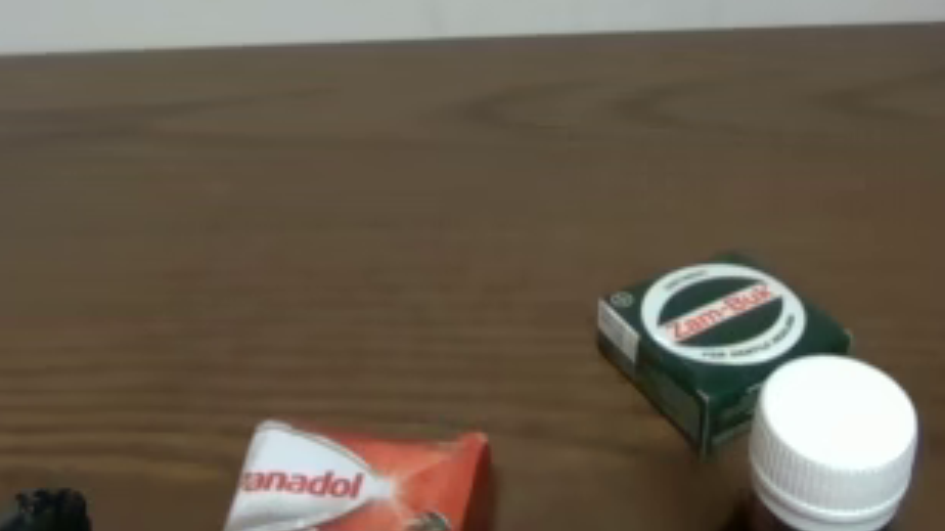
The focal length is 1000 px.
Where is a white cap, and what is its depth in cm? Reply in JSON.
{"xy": [833, 440], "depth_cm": 18.2}
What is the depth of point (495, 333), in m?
0.386
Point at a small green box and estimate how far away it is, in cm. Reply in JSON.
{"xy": [704, 329], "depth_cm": 34.0}
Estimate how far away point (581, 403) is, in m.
0.351
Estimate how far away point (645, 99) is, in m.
0.547
